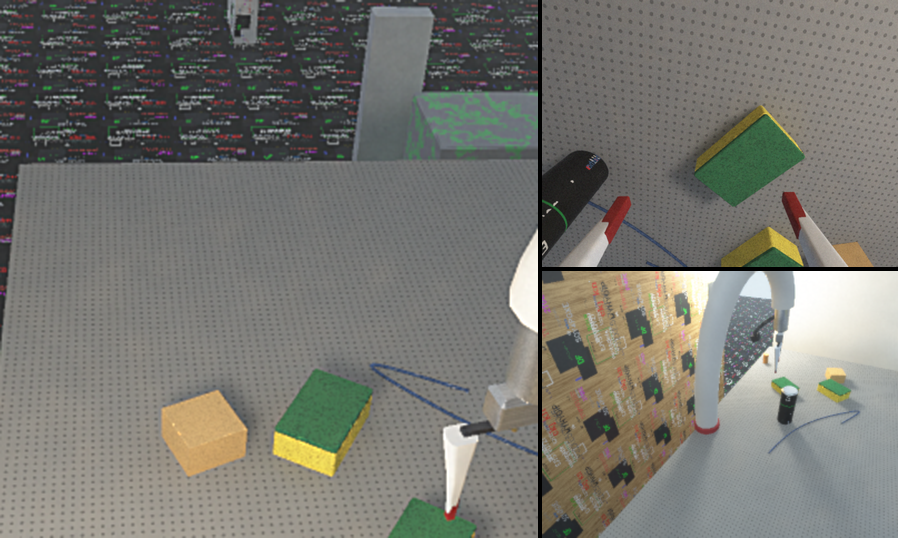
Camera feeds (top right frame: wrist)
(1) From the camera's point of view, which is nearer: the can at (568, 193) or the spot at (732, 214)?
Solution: the can at (568, 193)
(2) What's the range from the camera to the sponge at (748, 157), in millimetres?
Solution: 216 mm
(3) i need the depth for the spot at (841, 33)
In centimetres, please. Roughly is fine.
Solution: 20 cm
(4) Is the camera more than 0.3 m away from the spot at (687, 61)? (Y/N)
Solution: N
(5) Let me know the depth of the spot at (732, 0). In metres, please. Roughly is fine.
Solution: 0.18 m
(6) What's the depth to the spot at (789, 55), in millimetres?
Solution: 204 mm
